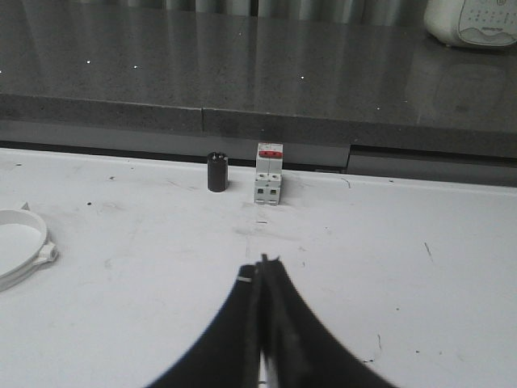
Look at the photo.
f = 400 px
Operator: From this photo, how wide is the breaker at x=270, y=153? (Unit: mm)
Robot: approximately 33 mm
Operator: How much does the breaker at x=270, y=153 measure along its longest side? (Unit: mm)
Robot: approximately 83 mm
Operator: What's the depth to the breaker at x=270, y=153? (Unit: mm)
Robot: approximately 531 mm
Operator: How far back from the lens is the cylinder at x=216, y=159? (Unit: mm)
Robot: approximately 548 mm
